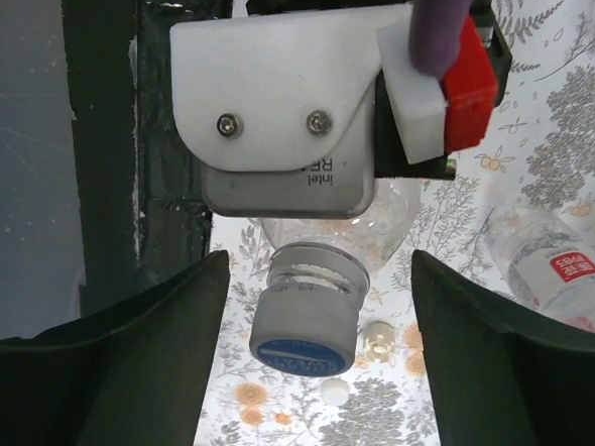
From the camera, how far is the small red label at [570, 264]?
[A] 263 millimetres
[B] 127 millimetres
Answer: [A]
How much reach is still needed along the approach axis to get level with the white cap at [335, 389]?
[A] 26 millimetres
[B] 50 millimetres
[C] 188 millimetres
[D] 97 millimetres
Answer: [B]
Test item: indicate whether the white cap at [335, 389] is located left or right of the gripper.
[A] left
[B] right
Answer: [B]
